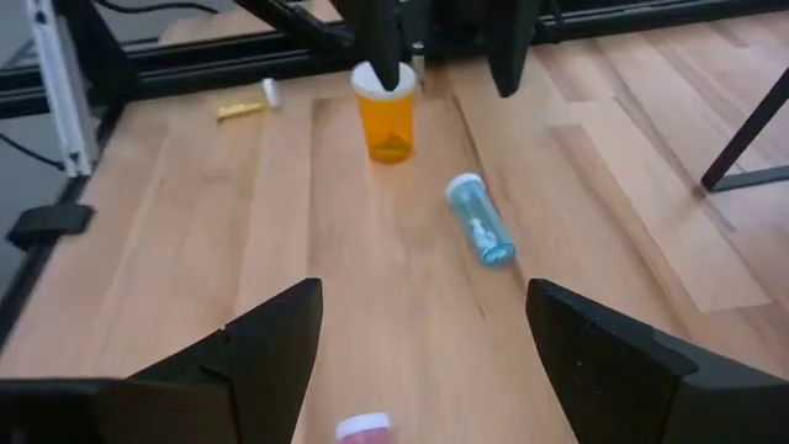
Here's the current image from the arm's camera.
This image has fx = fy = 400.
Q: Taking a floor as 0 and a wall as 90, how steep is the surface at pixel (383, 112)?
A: Approximately 87°
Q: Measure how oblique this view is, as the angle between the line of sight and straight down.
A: Approximately 38°
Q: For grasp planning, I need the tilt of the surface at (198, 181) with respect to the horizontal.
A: Approximately 0°
